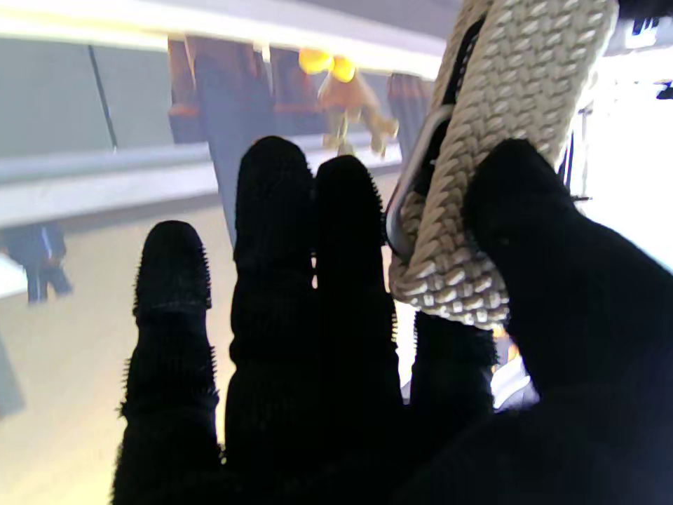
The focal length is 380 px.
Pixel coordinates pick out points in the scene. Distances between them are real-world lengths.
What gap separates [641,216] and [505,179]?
403.6 centimetres

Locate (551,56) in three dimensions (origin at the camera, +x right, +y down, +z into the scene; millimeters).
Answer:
(54, -49, 95)

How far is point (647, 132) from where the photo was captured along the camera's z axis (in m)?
2.725

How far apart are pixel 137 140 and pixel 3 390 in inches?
8.50

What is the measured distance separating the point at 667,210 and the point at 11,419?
4.029m

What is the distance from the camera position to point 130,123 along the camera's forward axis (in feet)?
1.079

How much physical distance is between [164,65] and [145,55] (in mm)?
17

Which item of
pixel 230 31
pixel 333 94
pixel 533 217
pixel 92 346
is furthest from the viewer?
pixel 333 94

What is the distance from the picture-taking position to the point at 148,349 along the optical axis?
0.358 feet

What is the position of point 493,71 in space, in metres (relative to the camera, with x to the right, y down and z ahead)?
(0.041, -0.047, 0.099)

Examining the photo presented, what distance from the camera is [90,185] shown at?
30.9 centimetres

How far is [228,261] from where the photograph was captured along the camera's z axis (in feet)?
1.294

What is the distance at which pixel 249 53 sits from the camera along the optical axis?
15.99 inches

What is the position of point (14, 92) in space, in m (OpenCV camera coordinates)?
(-0.233, -0.116, 0.276)

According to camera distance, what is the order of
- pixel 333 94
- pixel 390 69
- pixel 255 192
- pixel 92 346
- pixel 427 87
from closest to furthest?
pixel 255 192 < pixel 92 346 < pixel 333 94 < pixel 390 69 < pixel 427 87

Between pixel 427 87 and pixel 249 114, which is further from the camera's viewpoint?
pixel 427 87

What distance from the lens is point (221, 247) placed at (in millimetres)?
390

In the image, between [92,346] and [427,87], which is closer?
[92,346]

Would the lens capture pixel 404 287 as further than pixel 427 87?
No

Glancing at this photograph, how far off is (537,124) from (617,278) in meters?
0.056

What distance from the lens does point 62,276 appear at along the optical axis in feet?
0.975

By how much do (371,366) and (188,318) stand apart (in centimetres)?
5.6

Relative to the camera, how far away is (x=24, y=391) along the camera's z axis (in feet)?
0.929
